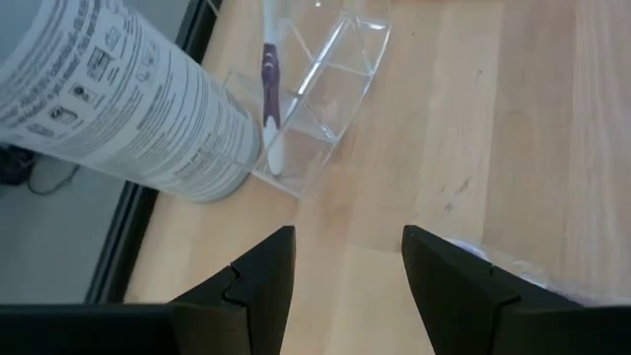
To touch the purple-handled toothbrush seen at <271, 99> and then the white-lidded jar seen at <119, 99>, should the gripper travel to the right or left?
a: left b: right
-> a
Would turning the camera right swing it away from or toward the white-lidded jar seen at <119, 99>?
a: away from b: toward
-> a
